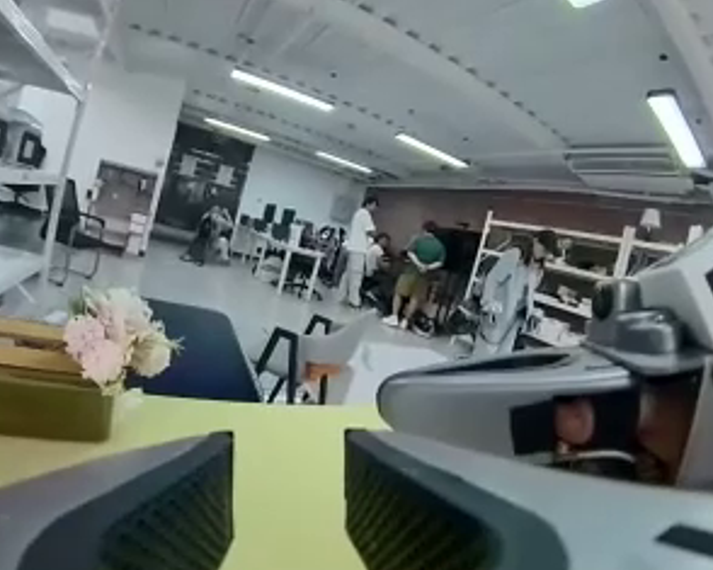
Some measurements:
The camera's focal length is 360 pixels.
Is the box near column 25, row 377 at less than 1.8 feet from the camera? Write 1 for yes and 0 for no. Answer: 1
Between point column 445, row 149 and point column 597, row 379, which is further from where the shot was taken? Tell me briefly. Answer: Farther: point column 445, row 149
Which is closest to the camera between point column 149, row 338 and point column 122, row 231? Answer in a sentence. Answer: Point column 149, row 338 is closer.
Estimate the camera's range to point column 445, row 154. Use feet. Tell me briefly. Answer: 16.1 feet or so.
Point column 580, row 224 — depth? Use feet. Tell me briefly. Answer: 14.3 feet.
